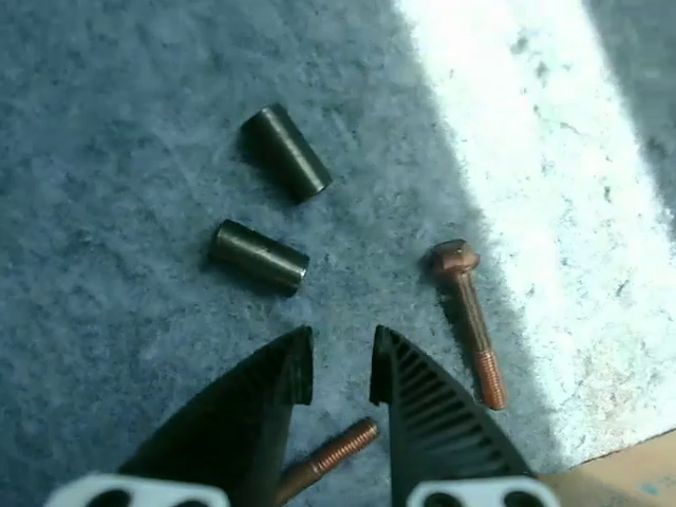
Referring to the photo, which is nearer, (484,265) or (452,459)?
(452,459)

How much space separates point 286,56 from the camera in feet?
0.586

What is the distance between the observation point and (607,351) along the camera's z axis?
0.217m

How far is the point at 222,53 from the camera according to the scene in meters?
0.175

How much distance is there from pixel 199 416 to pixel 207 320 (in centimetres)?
9.6

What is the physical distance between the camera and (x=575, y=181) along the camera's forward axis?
205 mm

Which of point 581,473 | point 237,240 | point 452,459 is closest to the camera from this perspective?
point 452,459

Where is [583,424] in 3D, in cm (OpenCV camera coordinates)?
(10.7, 7.8, 22.0)

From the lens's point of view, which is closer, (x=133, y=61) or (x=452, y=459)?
(x=452, y=459)

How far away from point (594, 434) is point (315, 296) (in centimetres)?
14.7

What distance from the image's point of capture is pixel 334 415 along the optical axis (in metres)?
0.198

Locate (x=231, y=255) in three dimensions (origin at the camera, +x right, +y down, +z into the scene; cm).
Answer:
(-4.2, 0.0, 16.9)

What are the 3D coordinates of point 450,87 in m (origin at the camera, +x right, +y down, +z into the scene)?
(0.040, -0.067, 0.191)

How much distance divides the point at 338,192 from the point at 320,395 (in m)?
0.083

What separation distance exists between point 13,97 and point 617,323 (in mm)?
257

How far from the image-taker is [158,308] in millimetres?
180

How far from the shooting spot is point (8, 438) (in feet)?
0.580

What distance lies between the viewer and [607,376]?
21.9 centimetres

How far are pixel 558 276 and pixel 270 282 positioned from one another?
12.5cm

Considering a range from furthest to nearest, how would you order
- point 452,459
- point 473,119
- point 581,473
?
point 581,473
point 473,119
point 452,459

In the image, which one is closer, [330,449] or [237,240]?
[237,240]

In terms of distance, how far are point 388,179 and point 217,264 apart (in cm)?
7.5

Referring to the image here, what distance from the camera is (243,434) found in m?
0.088
